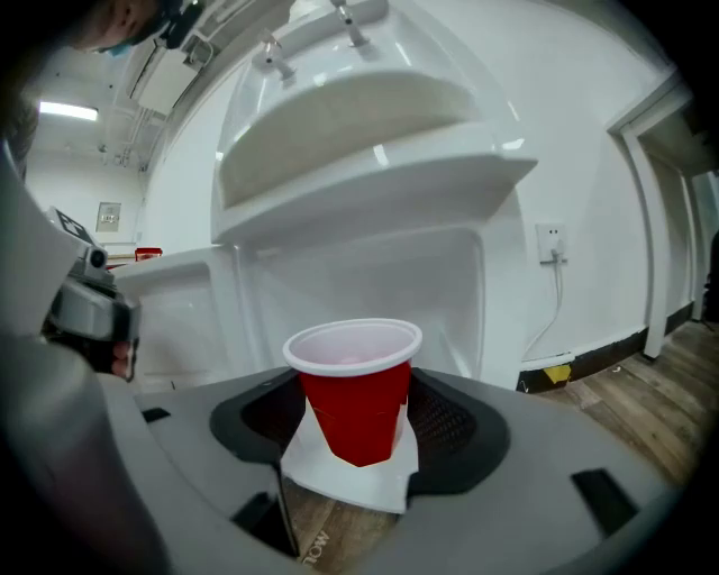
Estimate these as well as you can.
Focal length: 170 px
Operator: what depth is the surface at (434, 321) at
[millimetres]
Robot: 272
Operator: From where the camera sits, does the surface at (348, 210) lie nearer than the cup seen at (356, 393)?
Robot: no
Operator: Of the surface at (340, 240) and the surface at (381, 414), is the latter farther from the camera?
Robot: no
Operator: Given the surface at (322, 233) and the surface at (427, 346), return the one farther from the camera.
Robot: surface at (427, 346)
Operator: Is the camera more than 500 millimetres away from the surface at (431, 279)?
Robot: no
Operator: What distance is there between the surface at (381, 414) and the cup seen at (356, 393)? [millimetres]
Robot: 22
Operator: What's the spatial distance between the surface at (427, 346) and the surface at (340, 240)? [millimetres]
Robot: 243
